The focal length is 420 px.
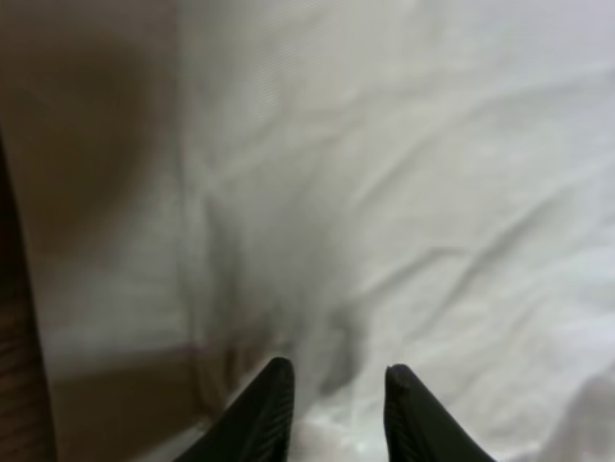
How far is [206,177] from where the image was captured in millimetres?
98

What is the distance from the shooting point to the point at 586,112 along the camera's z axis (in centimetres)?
13.2

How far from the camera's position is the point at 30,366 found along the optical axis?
0.331 ft

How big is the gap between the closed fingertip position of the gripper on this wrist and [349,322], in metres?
0.034

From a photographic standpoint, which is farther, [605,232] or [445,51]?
[605,232]

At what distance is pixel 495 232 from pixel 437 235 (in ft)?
0.085

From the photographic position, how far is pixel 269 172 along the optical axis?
102 mm

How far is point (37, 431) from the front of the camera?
0.107 metres

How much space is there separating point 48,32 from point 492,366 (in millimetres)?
176

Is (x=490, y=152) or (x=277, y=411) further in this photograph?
(x=490, y=152)

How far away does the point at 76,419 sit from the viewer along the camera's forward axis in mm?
109

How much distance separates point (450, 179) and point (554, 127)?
0.140ft

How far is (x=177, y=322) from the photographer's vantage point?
109mm

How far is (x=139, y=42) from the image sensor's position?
3.32 inches

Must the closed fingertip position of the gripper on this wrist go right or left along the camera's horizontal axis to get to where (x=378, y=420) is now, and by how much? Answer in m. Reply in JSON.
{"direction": "right", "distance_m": 0.019}

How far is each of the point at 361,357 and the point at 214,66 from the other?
96mm

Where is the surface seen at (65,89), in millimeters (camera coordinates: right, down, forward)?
(-46, -27, 83)

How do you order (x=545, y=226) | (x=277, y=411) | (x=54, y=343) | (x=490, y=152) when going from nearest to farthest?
1. (x=277, y=411)
2. (x=54, y=343)
3. (x=490, y=152)
4. (x=545, y=226)

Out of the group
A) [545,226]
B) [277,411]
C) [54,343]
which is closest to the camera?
[277,411]

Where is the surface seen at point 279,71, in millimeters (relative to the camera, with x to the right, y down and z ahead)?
(-6, -36, 94)

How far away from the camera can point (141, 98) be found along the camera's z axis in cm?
8.8

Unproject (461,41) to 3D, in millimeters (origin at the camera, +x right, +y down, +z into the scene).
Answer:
(41, -50, 106)

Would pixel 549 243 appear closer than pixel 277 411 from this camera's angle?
No

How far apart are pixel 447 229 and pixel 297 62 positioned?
6.9 centimetres

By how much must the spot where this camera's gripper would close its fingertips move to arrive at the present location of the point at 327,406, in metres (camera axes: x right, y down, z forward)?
(0.000, 0.024, 0.043)

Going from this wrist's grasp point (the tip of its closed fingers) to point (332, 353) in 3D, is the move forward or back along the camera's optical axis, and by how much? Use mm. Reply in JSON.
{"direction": "forward", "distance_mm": 35}

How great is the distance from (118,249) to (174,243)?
1.2 cm
